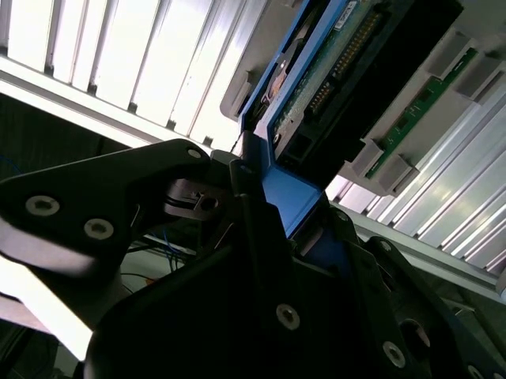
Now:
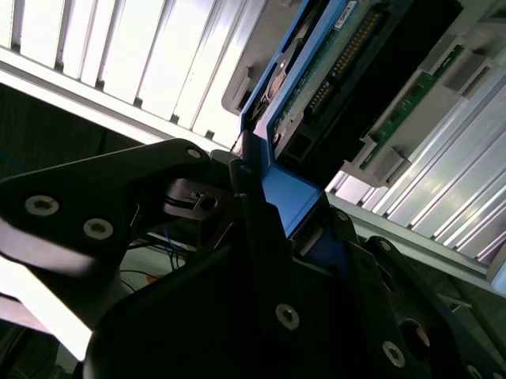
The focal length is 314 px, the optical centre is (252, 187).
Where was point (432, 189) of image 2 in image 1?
[440, 197]
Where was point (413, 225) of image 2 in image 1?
[419, 234]
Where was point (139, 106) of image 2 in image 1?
[134, 112]
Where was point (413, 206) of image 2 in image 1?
[420, 215]
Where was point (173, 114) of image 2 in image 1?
[169, 120]
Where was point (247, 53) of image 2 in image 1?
[247, 55]
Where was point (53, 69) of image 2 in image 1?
[43, 72]
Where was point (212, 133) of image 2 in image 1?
[210, 140]
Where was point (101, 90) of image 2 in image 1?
[93, 95]
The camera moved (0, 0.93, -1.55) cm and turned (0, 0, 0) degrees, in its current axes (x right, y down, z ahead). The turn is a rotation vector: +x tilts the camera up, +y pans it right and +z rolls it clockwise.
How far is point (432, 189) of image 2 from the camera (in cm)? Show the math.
Match in image 1: (440, 197)
Lens distortion: small
Corrected for the turn = (440, 197) rotated by (0, 0, 0) degrees = (440, 197)
Shift in x = 440 − 432 = 8 px, too small to triangulate
Depth by eye ≈ 36.9 cm
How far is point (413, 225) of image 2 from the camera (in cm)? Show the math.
Match in image 1: (419, 234)
Lens distortion: small
Corrected for the turn = (419, 234) rotated by (0, 0, 0) degrees = (419, 234)
Shift in y = 234 − 225 = 9 px, too small to triangulate
Depth by eye ≈ 40.0 cm
